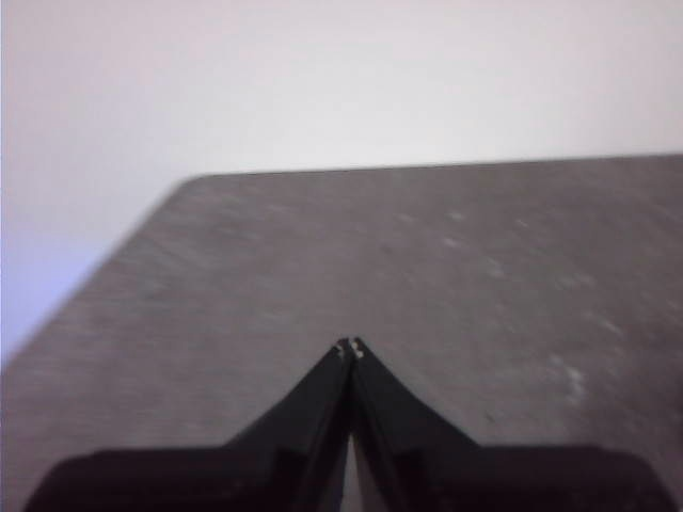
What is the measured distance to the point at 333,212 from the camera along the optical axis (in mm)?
670

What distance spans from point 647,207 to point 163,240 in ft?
2.036

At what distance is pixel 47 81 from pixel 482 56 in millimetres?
669

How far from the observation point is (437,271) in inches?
20.68

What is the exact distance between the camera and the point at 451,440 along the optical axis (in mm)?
81

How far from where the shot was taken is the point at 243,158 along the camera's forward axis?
2.662 ft

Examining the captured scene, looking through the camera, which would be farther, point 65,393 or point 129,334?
point 129,334

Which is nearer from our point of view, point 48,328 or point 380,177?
point 48,328

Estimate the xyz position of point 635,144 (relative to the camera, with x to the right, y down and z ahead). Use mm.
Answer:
(453, -178, 773)

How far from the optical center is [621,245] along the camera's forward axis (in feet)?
1.790

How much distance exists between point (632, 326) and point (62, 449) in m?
0.468

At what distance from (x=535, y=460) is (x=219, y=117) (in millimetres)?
799

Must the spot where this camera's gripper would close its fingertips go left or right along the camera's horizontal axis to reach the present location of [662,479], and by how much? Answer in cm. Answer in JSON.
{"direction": "right", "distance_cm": 19.5}

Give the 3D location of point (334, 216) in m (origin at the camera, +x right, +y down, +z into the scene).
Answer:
(-0.021, -0.056, 0.663)

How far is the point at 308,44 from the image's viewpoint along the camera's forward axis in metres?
0.722

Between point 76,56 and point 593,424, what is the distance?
2.702 feet

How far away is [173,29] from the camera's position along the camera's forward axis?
717 millimetres

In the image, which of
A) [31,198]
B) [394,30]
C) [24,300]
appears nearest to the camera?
[394,30]

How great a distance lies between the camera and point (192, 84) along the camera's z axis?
755 mm

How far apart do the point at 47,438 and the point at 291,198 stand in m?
0.446

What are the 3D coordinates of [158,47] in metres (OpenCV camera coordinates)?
(-0.286, -0.314, 0.730)

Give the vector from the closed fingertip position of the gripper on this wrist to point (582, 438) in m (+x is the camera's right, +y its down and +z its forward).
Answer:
(0.158, 0.097, 0.199)

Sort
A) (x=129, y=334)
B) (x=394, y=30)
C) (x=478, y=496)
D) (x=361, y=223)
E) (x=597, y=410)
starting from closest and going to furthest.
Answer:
(x=478, y=496) → (x=597, y=410) → (x=129, y=334) → (x=361, y=223) → (x=394, y=30)

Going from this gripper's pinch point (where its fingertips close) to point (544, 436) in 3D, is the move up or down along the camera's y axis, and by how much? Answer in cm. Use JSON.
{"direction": "down", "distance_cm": 9.7}

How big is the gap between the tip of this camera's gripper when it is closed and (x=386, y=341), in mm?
303

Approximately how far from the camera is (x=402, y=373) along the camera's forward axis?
1.294ft

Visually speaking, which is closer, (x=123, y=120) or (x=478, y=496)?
(x=478, y=496)
